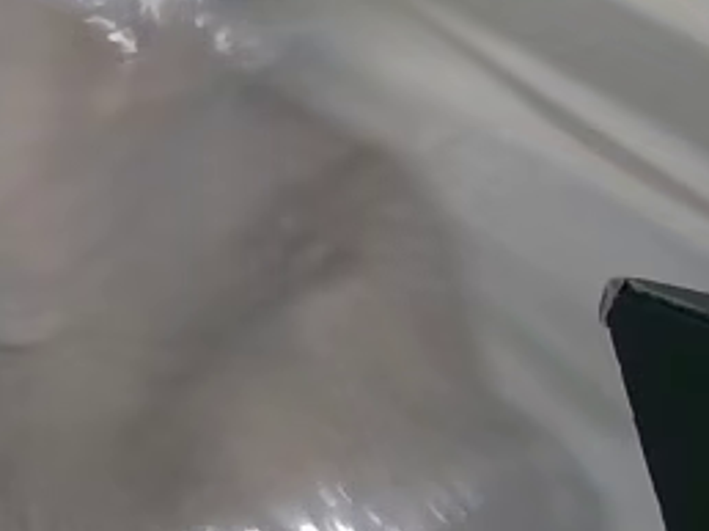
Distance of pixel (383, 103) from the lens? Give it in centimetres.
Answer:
approx. 37.2 cm
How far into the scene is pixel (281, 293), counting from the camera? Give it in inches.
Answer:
approx. 11.5 in
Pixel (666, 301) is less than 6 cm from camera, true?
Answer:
no
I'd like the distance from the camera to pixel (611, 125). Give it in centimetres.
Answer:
approx. 39.7 cm
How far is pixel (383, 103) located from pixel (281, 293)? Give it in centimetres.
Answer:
approx. 10.5 cm
